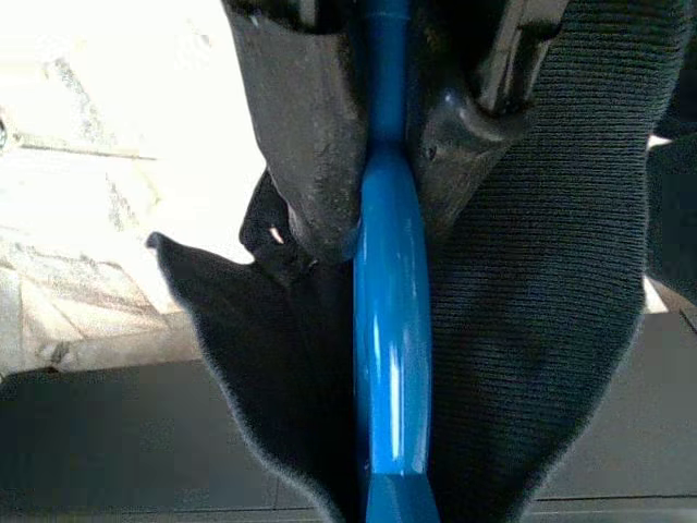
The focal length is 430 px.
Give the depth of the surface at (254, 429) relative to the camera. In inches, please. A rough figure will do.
about 3 inches

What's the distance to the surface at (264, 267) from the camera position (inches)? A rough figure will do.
about 4 inches

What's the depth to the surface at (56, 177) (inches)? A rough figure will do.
about 37 inches

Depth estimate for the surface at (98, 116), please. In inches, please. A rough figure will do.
about 34 inches

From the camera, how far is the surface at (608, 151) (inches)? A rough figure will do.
about 4 inches

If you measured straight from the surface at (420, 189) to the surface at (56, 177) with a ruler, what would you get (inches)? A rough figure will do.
about 44 inches

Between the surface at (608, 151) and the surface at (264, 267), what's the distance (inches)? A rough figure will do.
about 3 inches

